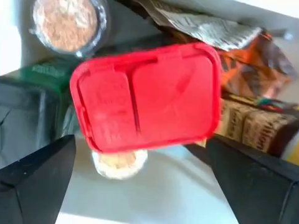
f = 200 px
the red-lidded container located at column 146, row 104 vertical displacement from gripper boresight, wrist camera - 2.6 cm up
